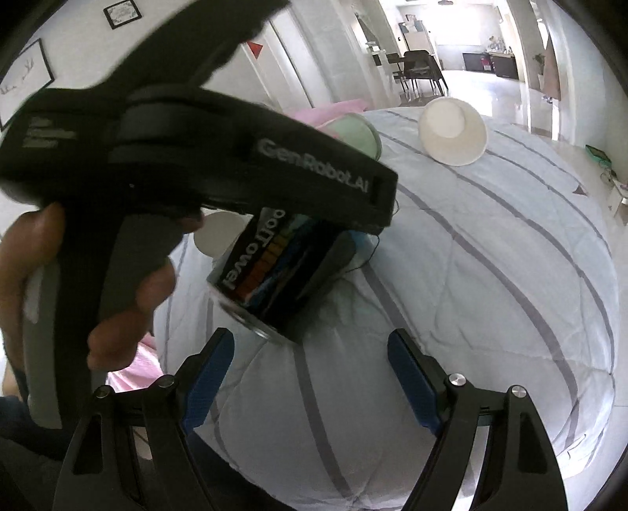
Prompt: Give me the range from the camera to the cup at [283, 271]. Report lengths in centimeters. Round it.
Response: 11cm

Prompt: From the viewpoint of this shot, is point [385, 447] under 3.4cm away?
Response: no

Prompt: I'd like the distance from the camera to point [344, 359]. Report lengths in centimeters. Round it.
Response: 12cm

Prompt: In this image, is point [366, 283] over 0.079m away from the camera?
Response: yes

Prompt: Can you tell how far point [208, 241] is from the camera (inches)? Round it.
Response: 8in

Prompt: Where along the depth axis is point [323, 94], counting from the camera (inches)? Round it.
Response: 84in

